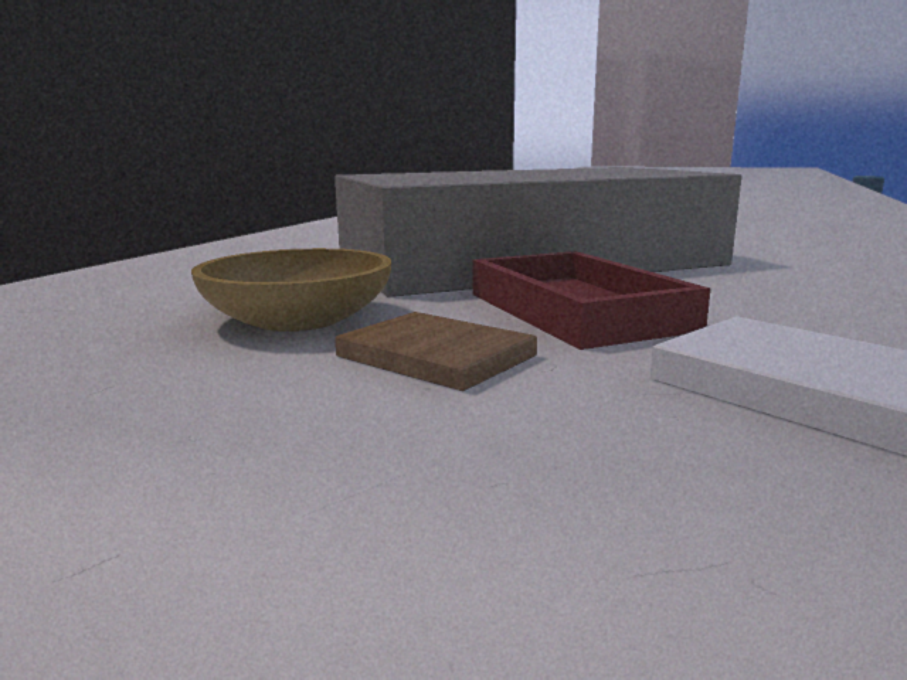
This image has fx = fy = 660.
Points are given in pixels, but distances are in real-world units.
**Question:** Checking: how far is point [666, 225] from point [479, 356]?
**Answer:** 22.8cm

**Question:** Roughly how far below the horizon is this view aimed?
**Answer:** 17°

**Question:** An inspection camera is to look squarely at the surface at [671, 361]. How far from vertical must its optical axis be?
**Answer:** 90°

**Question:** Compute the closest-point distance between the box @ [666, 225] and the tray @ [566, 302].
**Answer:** 1.0cm

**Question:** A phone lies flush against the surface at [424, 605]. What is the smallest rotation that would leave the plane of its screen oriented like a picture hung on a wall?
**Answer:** 90°

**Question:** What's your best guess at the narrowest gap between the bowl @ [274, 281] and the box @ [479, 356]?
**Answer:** 1.7cm

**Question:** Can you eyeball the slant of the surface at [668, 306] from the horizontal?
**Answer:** 90°

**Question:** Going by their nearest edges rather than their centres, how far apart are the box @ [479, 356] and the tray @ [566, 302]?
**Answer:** 2.0cm

